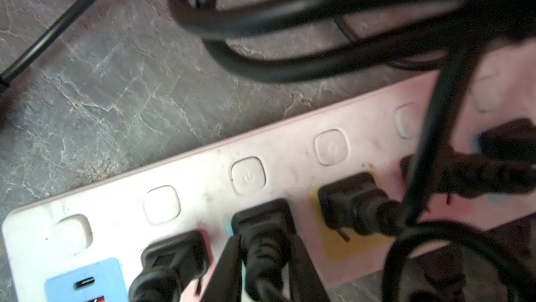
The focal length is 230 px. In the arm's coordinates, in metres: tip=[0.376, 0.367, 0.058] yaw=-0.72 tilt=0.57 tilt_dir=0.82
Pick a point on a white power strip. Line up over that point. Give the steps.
White power strip: pixel (261, 169)
Where the gripper would land: (266, 252)
Gap right in the image ≈ -0.002 m
Gap up in the image ≈ 0.031 m
Image right, in the arm's axes = (cos(yaw), sin(yaw)) = (cos(-0.72), sin(-0.72)) = (0.752, -0.659)
Image up, in the arm's axes = (-sin(yaw), cos(yaw)) = (0.659, 0.752)
Move = gap right * image right + gap up * image up = -0.002 * (0.752, -0.659) + 0.031 * (0.659, 0.752) = (0.019, 0.025) m
New position = tip + move = (0.376, 0.367) + (0.019, 0.025) = (0.395, 0.392) m
Distance to move = sqrt(0.019^2 + 0.025^2) = 0.031 m
Already lined up (within 0.02 m)? 0.031 >= 0.02, so no
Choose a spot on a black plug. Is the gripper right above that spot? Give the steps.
Black plug: pixel (264, 222)
Where the gripper would land: (266, 252)
Gap right in the image ≈ -0.001 m
Gap up in the image ≈ 0.012 m
Image right, in the arm's axes = (cos(yaw), sin(yaw)) = (cos(-0.72), sin(-0.72)) = (0.752, -0.659)
Image up, in the arm's axes = (-sin(yaw), cos(yaw)) = (0.659, 0.752)
Move = gap right * image right + gap up * image up = -0.001 * (0.752, -0.659) + 0.012 * (0.659, 0.752) = (0.007, 0.010) m
New position = tip + move = (0.376, 0.367) + (0.007, 0.010) = (0.383, 0.377) m
Distance to move = sqrt(0.007^2 + 0.010^2) = 0.012 m
Lined up (within 0.02 m)? 0.012 < 0.02, so yes
